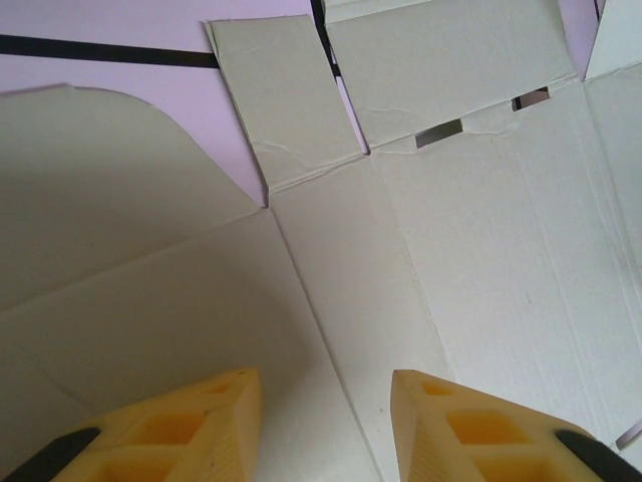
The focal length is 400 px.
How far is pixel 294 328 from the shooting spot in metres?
0.10

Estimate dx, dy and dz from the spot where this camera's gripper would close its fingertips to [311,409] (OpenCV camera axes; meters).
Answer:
(-0.003, 0.010, 0.012)

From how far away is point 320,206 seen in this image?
113 mm

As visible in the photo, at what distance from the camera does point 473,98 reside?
0.510 feet

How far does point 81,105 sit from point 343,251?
7.3 centimetres

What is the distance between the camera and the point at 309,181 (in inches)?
4.41

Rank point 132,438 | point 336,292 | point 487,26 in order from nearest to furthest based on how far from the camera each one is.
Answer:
point 132,438
point 336,292
point 487,26

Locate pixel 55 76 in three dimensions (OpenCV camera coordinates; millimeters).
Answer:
(-55, -35, 82)

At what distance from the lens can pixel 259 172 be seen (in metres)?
0.10

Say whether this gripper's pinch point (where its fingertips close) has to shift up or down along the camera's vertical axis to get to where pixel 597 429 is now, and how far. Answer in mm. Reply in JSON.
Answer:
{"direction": "down", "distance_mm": 49}

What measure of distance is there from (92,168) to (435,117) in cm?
11.2

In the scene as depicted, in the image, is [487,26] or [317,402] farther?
[487,26]

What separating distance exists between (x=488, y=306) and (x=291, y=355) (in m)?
0.08

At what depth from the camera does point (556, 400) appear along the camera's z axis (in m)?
0.17

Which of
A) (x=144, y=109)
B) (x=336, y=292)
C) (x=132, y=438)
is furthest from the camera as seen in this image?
(x=336, y=292)

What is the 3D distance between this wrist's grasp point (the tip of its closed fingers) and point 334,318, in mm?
23

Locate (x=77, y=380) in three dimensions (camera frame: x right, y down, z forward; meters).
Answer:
(-0.049, 0.028, 0.079)

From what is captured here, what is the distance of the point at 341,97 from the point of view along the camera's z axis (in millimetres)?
121

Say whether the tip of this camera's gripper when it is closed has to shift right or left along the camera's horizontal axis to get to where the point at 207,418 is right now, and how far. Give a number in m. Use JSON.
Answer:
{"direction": "left", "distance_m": 0.021}

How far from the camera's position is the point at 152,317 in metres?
0.09

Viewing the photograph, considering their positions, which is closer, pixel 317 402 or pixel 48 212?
pixel 48 212

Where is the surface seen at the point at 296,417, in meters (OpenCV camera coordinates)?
(-0.006, 0.045, 0.103)

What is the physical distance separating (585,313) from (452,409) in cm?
14.8

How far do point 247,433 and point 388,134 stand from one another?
0.10 m

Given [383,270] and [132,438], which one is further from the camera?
[383,270]

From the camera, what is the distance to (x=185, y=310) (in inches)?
3.58

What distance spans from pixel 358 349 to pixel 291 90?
3.01 inches
